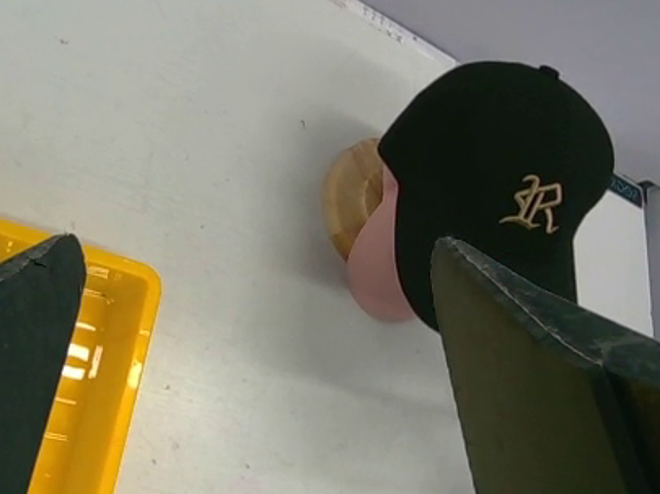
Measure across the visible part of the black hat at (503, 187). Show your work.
Physical size ≈ 16.8 cm
Opposite edges: (396, 204), (612, 171)
Apparent size = √((612 − 396)² + (204 − 171)²) = 219 px
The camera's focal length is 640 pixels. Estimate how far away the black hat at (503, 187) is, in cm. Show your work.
Distance = focal length × physical size ÷ apparent size = 640 × 16.8 ÷ 219 = 49.1 cm
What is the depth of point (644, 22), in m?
0.714
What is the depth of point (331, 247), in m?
0.634
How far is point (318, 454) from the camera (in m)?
0.560
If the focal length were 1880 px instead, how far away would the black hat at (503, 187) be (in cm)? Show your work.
Distance = focal length × physical size ÷ apparent size = 1880 × 16.8 ÷ 219 = 144.2 cm
